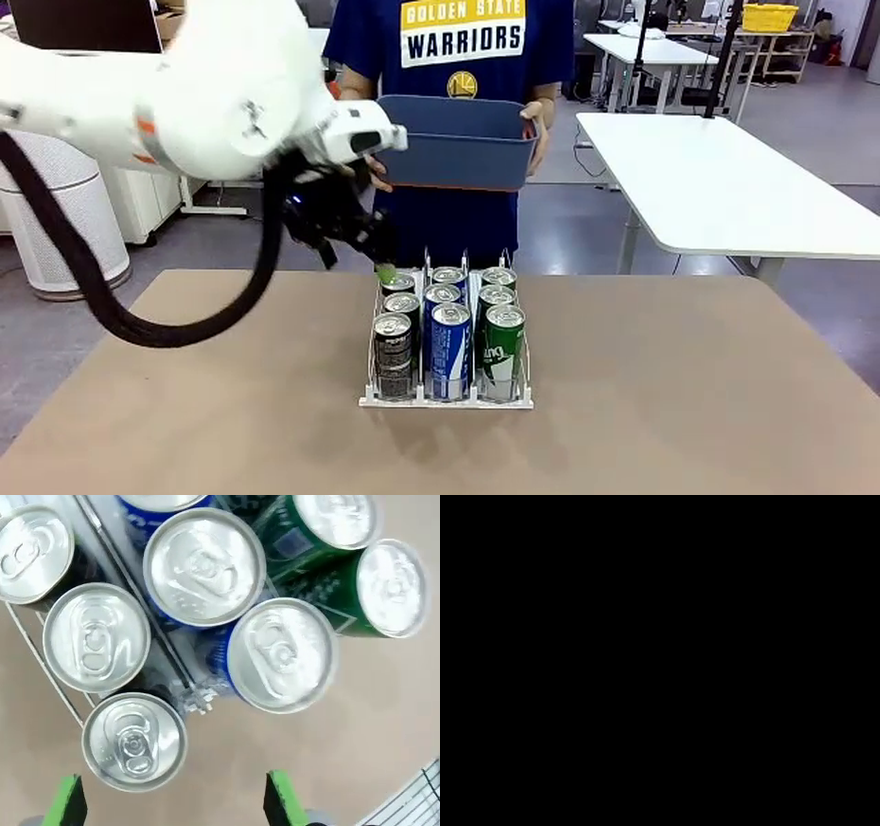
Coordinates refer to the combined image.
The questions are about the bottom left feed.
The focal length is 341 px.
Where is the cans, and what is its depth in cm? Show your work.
Position in the image: (203, 567)
Endpoints: (162, 526), (246, 610)
Size in the image = √((246 - 162)² + (610 - 526)²) = 119 px
True size ≈ 5.2 cm
Depth = focal length × true size / size in the image = 341 × 5.2 / 119 = 14.9 cm
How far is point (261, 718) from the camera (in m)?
0.298
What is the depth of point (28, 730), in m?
0.287
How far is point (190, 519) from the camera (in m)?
0.139
